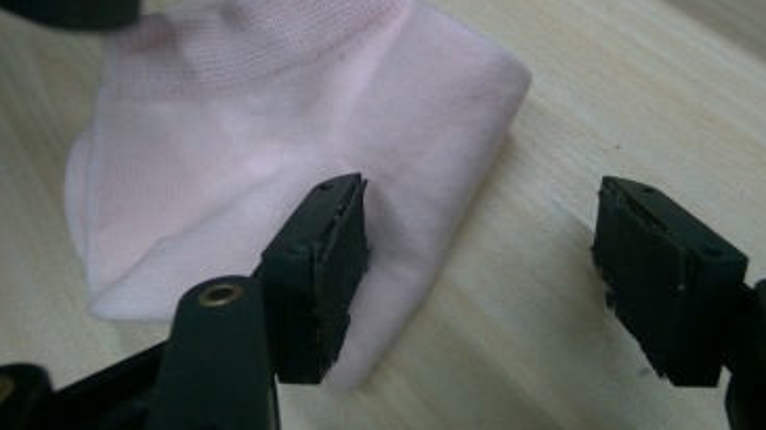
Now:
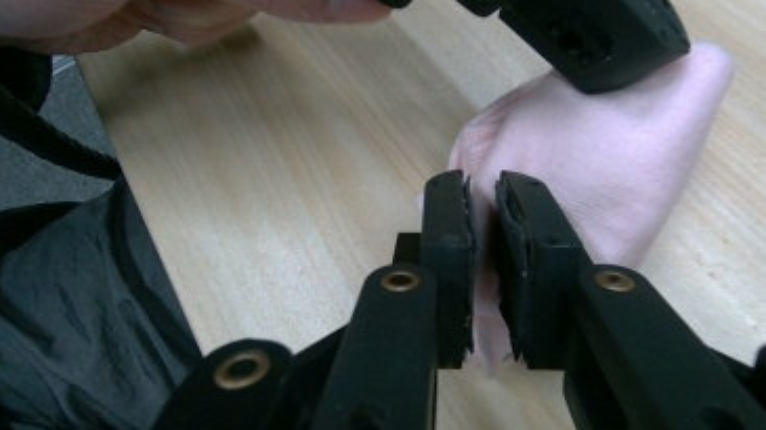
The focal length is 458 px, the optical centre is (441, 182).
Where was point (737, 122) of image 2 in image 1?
[554, 102]
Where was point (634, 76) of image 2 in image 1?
moved
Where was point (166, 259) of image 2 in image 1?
out of view
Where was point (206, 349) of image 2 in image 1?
out of view
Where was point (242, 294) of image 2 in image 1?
out of view
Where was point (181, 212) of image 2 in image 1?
out of view
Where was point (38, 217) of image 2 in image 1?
out of view
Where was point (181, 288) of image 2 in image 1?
out of view
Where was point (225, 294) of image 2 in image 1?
out of view
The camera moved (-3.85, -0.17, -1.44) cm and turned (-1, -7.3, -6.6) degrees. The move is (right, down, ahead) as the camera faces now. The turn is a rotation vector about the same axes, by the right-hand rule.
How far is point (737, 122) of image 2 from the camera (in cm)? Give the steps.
Same point in image 1: (554, 102)
Lens distortion: small
With the camera's turn undone = (554, 102) rotated by (1, 7.3, 6.6) degrees = (628, 108)
Parallax in x = 628 - 737 = -109 px
Pixels from centre = 628 - 441 = 187 px
Depth = (focal length × move right - pixels from centre × move ahead) / parallax = (458 × (-3.85) - 187 × (-1.44)) / (-109) = (-1763.3 - (-269.28)) / (-109) = -1494.02 / (-109) = 13.7 cm
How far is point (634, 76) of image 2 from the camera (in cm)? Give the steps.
Same point in image 1: it moved, so can't triangulate
Estimated depth ≈ 10.6 cm
